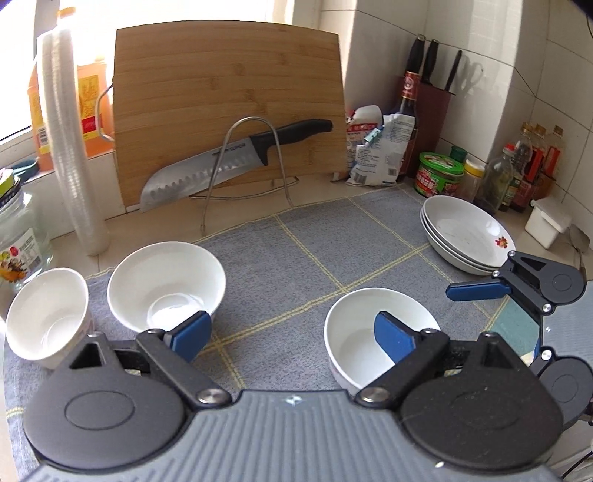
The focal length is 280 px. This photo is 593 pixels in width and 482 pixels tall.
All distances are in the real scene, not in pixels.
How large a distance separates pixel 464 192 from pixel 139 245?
642mm

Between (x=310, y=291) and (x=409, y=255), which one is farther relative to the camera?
(x=409, y=255)

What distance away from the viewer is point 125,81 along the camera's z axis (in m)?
0.259

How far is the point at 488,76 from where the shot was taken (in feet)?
1.359

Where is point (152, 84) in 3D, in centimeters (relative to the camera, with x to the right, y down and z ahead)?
(-18.3, -21.5, 27.9)

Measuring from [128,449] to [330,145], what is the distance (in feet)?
1.502

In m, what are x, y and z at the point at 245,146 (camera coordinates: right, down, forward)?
(-0.066, -0.141, 0.357)

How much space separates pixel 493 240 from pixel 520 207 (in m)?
0.346

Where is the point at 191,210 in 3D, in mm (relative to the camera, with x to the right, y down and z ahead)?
(-160, -62, 414)

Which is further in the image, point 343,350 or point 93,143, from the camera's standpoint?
point 93,143

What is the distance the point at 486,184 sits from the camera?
0.508 meters

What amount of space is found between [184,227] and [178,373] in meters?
0.340

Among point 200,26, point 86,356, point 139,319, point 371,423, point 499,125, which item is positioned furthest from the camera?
point 499,125

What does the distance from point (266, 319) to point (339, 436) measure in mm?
243

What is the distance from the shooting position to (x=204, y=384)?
6.5 cm

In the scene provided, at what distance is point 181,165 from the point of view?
0.327m

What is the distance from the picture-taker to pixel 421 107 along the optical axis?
503 mm

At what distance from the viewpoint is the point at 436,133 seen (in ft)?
1.822

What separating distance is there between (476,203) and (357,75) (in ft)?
1.305

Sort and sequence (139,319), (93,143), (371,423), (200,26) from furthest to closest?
1. (93,143)
2. (200,26)
3. (139,319)
4. (371,423)

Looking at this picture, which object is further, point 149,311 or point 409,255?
point 409,255

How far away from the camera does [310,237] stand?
0.390m

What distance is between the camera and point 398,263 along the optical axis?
1.208 feet
